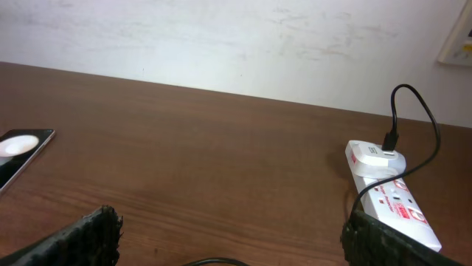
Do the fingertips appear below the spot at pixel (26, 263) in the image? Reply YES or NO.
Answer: NO
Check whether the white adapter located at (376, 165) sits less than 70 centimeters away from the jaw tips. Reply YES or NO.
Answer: YES
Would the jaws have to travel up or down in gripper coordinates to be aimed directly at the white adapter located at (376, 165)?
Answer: down
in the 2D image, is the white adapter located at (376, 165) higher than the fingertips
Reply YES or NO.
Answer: YES
